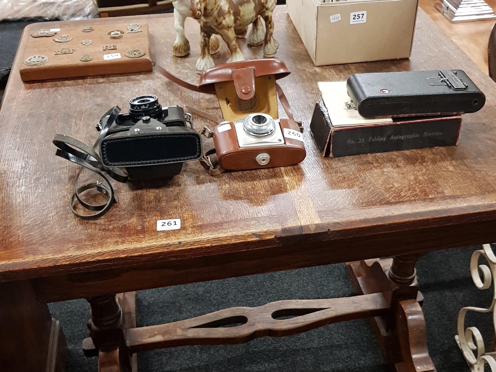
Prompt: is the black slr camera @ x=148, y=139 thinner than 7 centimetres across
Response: No.

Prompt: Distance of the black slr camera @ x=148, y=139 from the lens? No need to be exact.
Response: 120 centimetres.

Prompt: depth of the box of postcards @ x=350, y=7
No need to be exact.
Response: 145 centimetres.

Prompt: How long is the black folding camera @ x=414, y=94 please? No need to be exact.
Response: 21 centimetres.

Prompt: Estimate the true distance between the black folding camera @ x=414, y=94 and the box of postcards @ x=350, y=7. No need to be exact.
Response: 27 centimetres.

